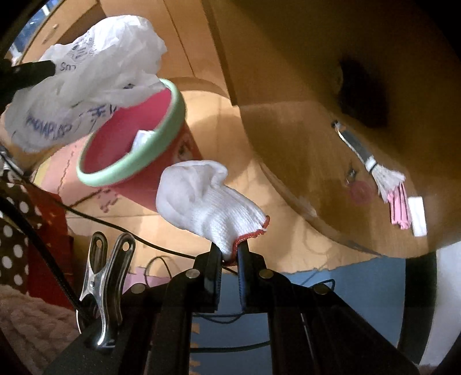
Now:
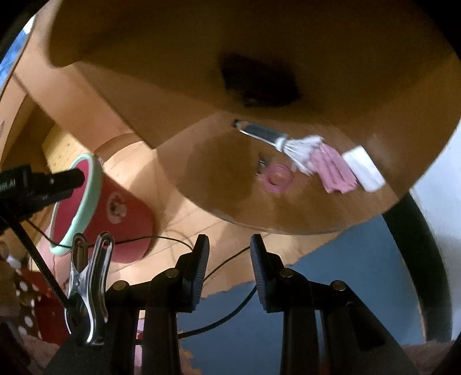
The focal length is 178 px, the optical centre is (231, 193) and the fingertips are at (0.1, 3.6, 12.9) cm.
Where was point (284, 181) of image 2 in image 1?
[365, 198]
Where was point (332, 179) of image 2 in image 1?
[400, 214]
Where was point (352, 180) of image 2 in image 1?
[410, 221]
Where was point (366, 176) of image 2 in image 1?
[418, 223]
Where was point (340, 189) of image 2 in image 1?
[401, 225]
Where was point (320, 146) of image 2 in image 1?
[400, 184]
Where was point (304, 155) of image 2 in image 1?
[390, 185]
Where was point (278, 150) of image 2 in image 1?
[366, 169]
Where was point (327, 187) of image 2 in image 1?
[393, 219]
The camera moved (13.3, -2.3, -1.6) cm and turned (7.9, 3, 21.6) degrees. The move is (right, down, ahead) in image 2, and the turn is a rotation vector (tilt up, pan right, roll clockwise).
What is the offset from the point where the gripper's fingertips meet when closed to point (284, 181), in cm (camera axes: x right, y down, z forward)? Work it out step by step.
Match in image 1: (365, 198)
Lens distortion: too large to triangulate
Depth by eye ≈ 28.7 cm
Right of the camera ≈ 8.7 cm
Down from the camera ≈ -1.9 cm
Offset = (right, down, depth) - fingertips = (8.7, -1.9, 28.7) - (0.1, 3.6, 12.9) = (8.6, -5.5, 15.8) cm
If I closed now, would that point be between the fingertips? no
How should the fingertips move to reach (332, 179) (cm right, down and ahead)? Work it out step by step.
Match in image 1: (400, 214)
Lens distortion: too large to triangulate
Depth by eye ≈ 23.9 cm
Right of the camera ≈ 15.2 cm
Down from the camera ≈ -2.1 cm
Offset = (right, down, depth) - fingertips = (15.2, -2.1, 23.9) - (0.1, 3.6, 12.9) = (15.1, -5.7, 11.0) cm
If I closed now, would that point be between the fingertips? no
